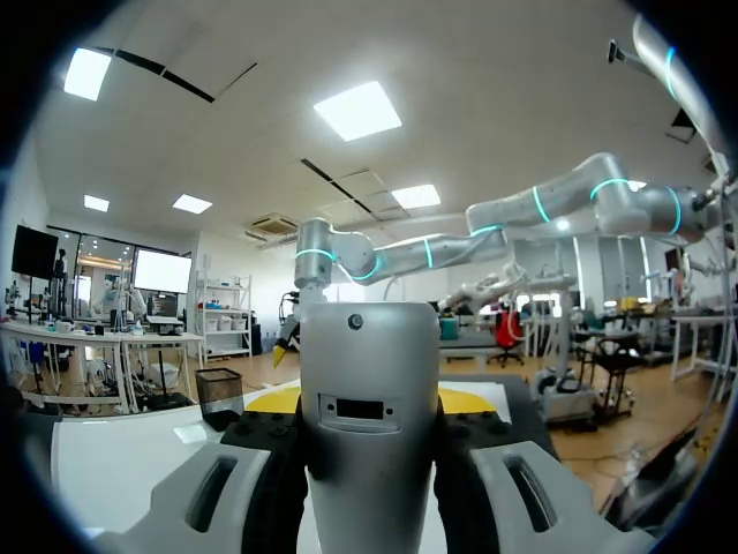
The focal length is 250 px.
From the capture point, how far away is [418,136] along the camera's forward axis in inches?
82.25

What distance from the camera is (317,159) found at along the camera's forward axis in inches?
96.45

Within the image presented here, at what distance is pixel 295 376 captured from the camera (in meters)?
3.376

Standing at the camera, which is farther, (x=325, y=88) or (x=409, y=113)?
(x=409, y=113)

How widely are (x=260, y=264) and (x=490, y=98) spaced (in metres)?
5.453

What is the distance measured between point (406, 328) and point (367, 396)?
0.026 metres

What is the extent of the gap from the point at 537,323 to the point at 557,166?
9.898 ft

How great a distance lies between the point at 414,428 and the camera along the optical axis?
7.4 centimetres

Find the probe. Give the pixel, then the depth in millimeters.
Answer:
(369,428), 73 millimeters

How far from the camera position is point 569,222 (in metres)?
3.383

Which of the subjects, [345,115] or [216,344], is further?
[216,344]

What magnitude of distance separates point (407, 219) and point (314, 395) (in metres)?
4.230

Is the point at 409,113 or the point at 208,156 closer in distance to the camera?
the point at 409,113

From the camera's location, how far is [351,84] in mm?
1430

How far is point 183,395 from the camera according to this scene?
5.750 feet

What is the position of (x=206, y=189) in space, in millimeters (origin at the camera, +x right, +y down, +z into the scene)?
(-2375, -1354, 2678)

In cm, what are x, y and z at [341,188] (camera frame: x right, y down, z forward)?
(-44.5, -132.2, 314.7)

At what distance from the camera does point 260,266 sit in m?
5.308
